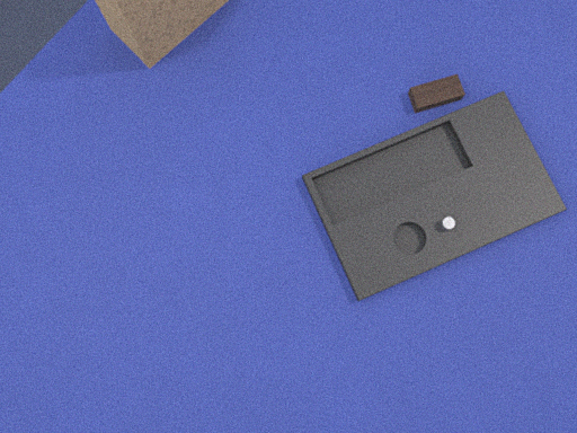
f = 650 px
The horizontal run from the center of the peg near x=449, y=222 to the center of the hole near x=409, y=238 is 1.3 inches.
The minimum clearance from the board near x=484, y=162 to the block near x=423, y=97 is 0.4 inches.
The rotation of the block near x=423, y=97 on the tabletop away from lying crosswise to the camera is 17 deg.
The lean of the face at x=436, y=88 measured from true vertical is 90 deg.
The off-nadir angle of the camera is 12 deg.
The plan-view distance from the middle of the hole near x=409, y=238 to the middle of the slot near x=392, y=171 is 2.3 inches.
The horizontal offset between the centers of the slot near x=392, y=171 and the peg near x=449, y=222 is 2.4 inches.
